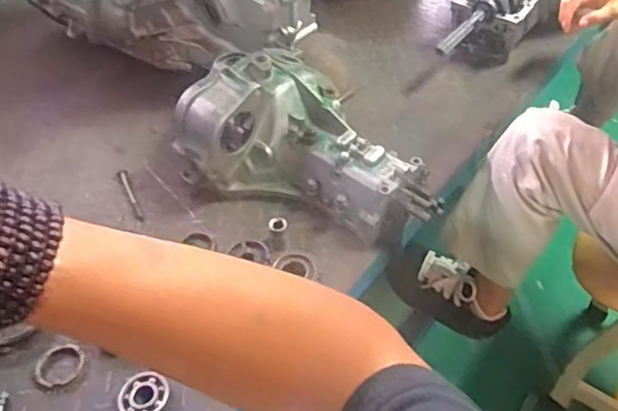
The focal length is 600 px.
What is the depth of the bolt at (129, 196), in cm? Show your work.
Opposite edges: (120, 170), (139, 222)
True size ≈ 8.2 cm
Size in pixels = √((139 - 120)² + (222 - 170)²) = 55 px
Distance = focal length × true size / size in pixels = 600 × 8.2 / 55 = 89.5 cm
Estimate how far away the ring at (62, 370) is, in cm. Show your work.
Opposite edges: (34, 367), (84, 367)
True size ≈ 5.7 cm
Size in pixels = 84 - 34 = 50 px
Distance = focal length × true size / size in pixels = 600 × 5.7 / 50 = 68.4 cm
